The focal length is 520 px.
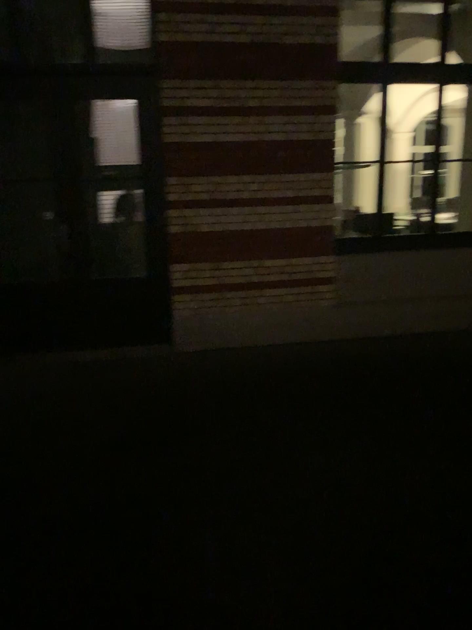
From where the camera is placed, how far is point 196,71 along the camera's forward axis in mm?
4391

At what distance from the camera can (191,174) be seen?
459 centimetres

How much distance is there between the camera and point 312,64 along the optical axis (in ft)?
14.8

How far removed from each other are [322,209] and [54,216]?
244 centimetres

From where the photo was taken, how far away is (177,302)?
190 inches

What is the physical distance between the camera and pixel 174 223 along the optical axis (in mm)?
4676

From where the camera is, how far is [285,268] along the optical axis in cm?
491

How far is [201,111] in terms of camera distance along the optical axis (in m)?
4.48

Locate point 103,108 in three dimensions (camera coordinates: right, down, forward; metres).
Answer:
(-1.15, -1.74, 4.53)

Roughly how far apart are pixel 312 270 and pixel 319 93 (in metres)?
1.57

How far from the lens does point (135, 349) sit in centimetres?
491

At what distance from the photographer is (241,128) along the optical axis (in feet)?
14.9

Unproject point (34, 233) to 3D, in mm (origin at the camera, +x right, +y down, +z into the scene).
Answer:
(-1805, -668, 4688)

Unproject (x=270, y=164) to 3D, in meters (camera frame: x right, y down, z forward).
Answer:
(0.32, -1.28, 4.66)
